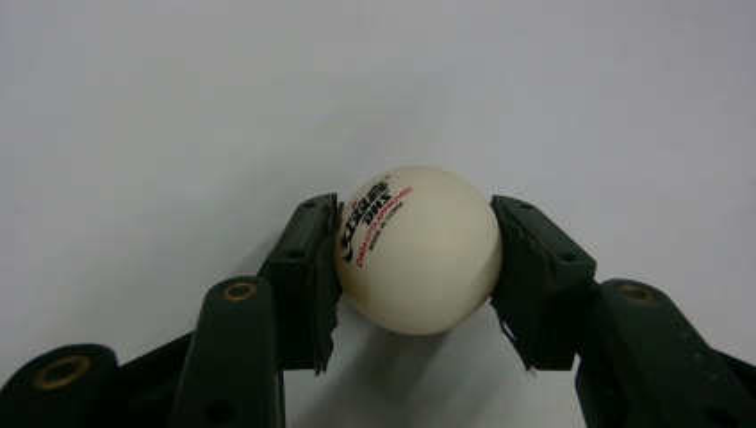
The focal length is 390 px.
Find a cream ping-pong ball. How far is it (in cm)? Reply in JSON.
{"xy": [418, 238], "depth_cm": 6.8}
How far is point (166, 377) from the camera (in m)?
0.064
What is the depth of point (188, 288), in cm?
11.4
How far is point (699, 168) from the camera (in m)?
0.138
